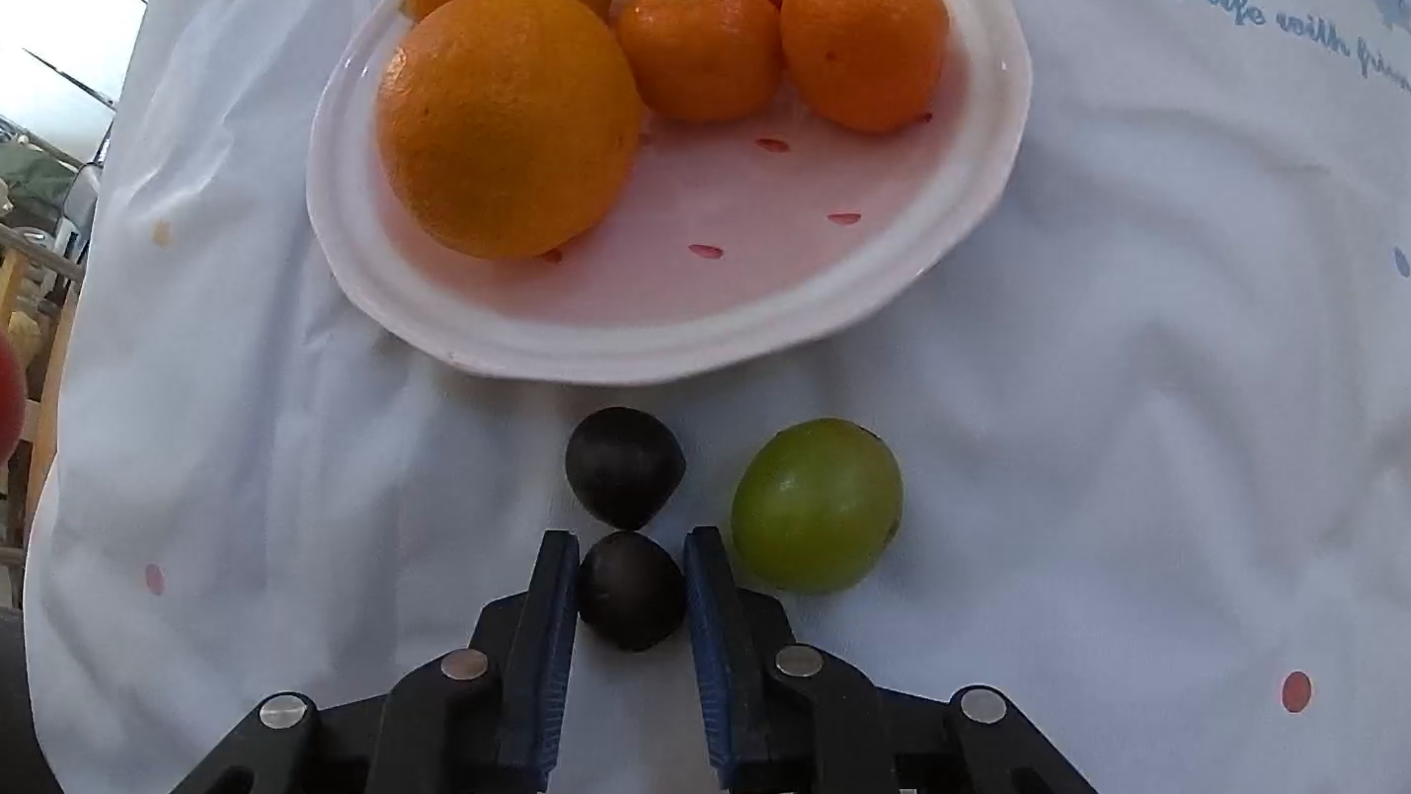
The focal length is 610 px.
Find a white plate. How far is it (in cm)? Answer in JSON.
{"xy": [756, 235], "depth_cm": 13.5}
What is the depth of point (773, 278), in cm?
12.6
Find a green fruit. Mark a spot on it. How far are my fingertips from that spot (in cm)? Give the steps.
Where the fingertips would meet: at (636, 562), depth ≈ 12.9 cm
Green fruit: at (817, 507), depth ≈ 9.7 cm
Ahead = object depth - fingertip depth = 9.7 - 12.9 = -3.2 cm
Right of the fingertips ≈ 3.0 cm
Down from the fingertips ≈ -1.8 cm
Distance = √(ahead² + right² + down²) = √((-3.2)² + 3.0² + (-1.8)²) = 4.7 cm
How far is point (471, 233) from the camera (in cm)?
11.9
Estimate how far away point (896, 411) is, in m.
0.11
